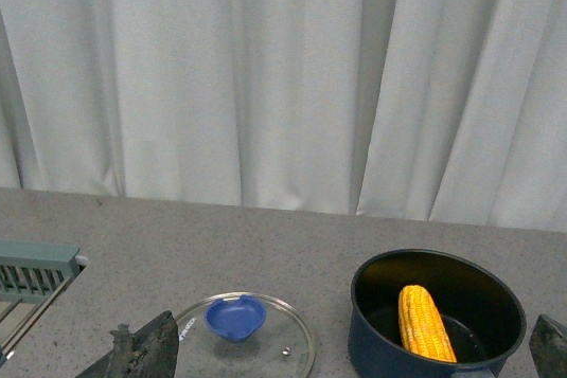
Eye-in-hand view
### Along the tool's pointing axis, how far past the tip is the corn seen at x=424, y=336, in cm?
Roughly 23.7 cm.

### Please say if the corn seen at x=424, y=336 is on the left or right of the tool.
Right.

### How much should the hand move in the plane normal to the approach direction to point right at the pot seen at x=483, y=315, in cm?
18.2 cm to the right, then 23.2 cm down.

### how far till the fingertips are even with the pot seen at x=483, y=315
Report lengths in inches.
Roughly 11.5 in.

